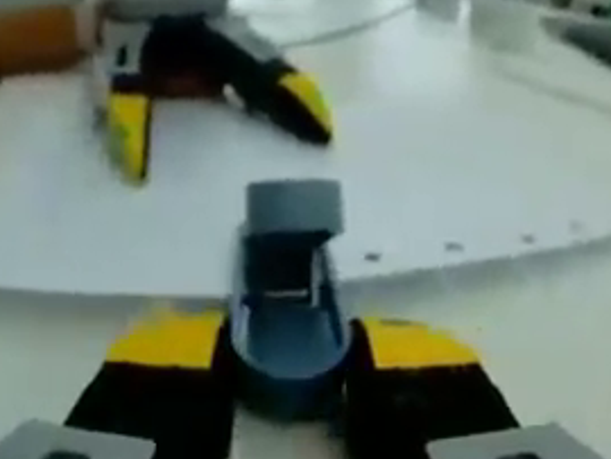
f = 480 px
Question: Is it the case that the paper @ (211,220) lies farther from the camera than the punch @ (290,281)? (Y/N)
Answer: Y

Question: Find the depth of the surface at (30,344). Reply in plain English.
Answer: Roughly 12.3 cm.

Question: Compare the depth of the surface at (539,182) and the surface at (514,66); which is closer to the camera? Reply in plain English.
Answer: The surface at (539,182) is closer.

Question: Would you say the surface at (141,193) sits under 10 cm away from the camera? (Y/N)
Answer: N

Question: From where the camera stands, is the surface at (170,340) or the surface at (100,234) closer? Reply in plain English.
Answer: Pretty sure it's the surface at (170,340).

